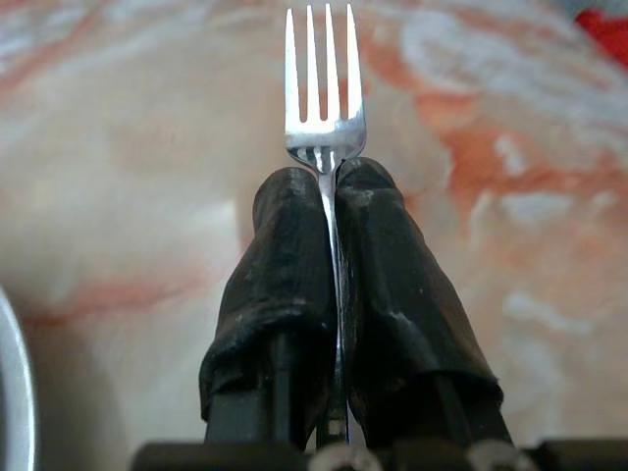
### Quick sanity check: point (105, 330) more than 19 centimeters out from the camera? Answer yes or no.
no

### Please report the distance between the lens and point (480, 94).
~21.8 centimeters

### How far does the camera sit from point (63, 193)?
~15.3 centimeters

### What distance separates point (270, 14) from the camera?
~24.8 centimeters

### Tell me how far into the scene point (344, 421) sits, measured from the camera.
~7.1 centimeters

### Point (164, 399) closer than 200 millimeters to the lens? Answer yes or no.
yes

